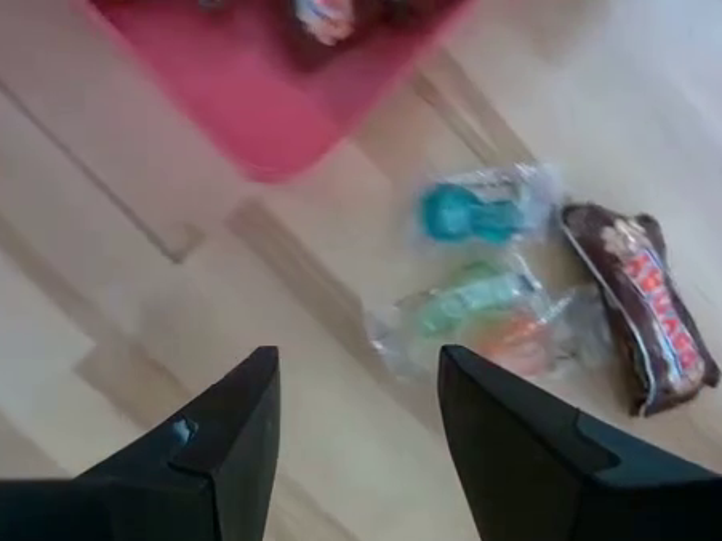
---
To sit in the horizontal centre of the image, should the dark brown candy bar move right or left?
Left

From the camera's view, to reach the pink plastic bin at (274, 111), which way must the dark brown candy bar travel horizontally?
Left

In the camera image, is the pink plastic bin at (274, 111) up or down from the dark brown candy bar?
Up

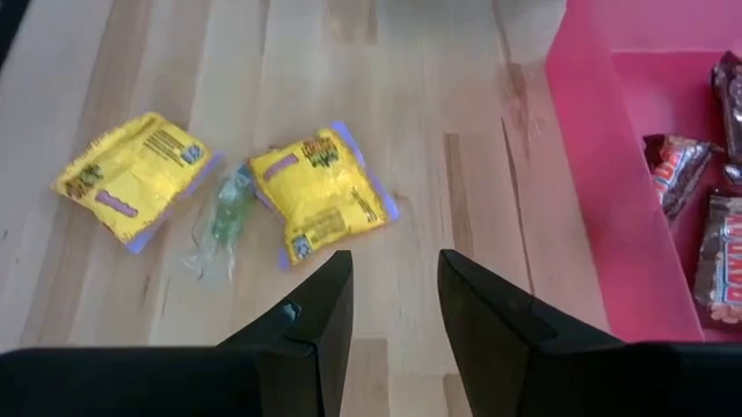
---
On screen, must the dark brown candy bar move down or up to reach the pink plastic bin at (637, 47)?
Up

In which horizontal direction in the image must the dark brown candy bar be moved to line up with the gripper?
Left

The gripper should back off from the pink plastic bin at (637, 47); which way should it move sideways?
Left

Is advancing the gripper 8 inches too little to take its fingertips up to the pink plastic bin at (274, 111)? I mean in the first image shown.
No

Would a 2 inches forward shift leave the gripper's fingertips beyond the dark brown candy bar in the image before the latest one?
No

